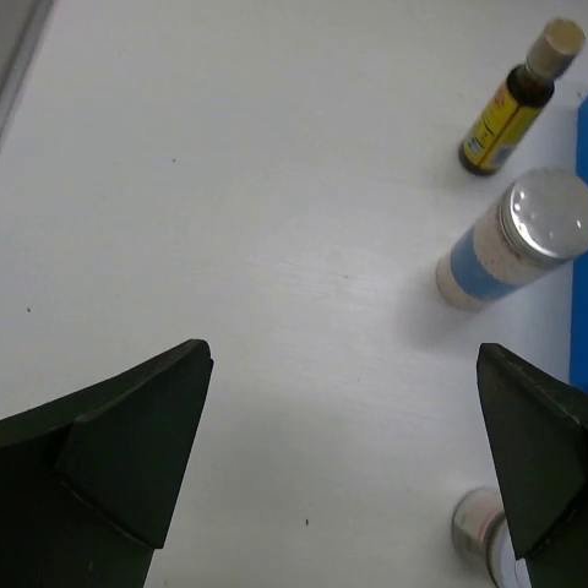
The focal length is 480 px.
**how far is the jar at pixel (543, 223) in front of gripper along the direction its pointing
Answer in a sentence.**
Projected onto the approach axis, the distance from the fingertips to the jar at pixel (543, 223) comes to 12.6 cm.

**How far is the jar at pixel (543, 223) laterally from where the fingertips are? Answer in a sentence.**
To be in line with the jar at pixel (543, 223), the fingertips should slide 11.0 cm right.

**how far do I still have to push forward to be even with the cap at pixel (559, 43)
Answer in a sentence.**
The approach depth from the fingertips to the cap at pixel (559, 43) is about 23.9 cm.

